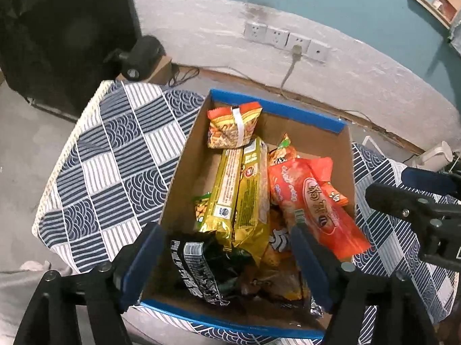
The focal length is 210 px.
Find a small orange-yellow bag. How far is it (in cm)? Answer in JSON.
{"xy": [232, 126], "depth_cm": 28.4}
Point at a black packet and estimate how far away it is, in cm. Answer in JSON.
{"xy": [200, 266], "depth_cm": 19.5}
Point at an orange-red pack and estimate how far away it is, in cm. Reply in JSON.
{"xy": [315, 209], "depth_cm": 23.0}
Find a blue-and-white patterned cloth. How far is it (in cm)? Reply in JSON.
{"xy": [109, 171], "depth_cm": 35.6}
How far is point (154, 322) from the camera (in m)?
0.515
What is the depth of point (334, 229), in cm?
20.6
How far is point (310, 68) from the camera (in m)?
0.742
